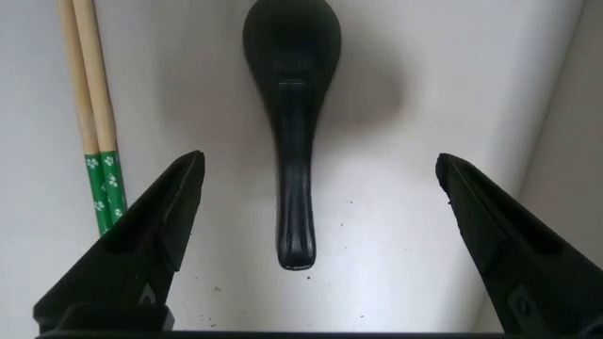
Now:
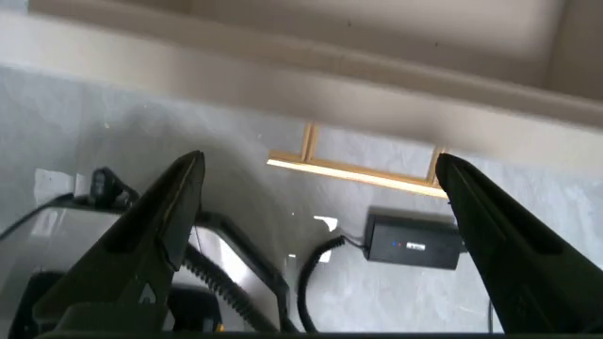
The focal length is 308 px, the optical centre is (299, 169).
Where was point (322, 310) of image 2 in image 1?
out of view
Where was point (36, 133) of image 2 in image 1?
out of view
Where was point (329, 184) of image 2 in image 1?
hidden
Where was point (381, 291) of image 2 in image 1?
out of view
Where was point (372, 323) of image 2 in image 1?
out of view
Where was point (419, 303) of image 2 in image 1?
out of view
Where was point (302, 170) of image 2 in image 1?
hidden
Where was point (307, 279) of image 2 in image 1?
out of view
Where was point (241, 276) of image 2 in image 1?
out of view
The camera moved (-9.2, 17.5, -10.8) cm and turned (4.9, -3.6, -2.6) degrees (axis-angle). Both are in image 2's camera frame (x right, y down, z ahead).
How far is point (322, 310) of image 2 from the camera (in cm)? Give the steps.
Match in image 1: out of view, so can't triangulate
Depth ~ 71.3 cm
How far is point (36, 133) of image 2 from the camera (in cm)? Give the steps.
Match in image 1: out of view, so can't triangulate
Depth ~ 65.7 cm
